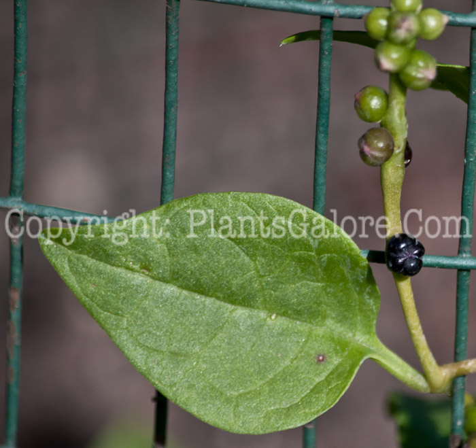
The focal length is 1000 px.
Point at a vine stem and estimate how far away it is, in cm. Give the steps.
Location: (394, 227)
Opposite edges: (391, 75), (432, 390)
Size in the image = √((432 - 391)² + (390 - 75)²) = 318 px
Actual size ≈ 6.0 cm
Distance from the camera = focal length × actual size / size in the image = 1000 × 6.0 / 318 = 18.9 cm
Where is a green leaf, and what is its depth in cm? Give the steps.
Location: (230, 306)
Opposite edges: (40, 241), (423, 380)
Size in the image = √((423 - 40)² + (380 - 241)²) = 407 px
Actual size ≈ 7.8 cm
Distance from the camera = focal length × actual size / size in the image = 1000 × 7.8 / 407 = 19.2 cm
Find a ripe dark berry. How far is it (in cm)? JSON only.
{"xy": [404, 254], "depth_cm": 18.6}
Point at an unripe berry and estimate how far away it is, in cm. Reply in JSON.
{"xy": [419, 71], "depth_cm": 17.2}
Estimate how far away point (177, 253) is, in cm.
18.9
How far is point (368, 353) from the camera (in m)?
0.197
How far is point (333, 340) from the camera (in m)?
0.196
